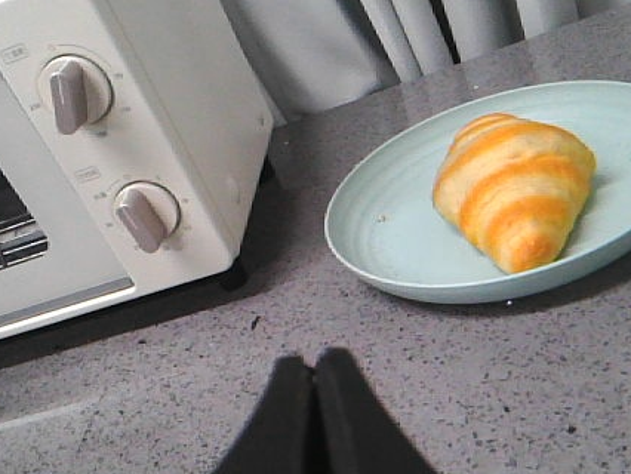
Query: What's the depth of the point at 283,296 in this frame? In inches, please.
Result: 16.6 in
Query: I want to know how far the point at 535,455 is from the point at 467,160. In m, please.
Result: 0.160 m
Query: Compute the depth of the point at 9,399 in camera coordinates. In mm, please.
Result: 445 mm
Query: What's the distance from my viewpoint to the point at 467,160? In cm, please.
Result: 37.4 cm
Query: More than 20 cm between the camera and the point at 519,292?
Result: yes
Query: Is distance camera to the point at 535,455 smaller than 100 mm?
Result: no
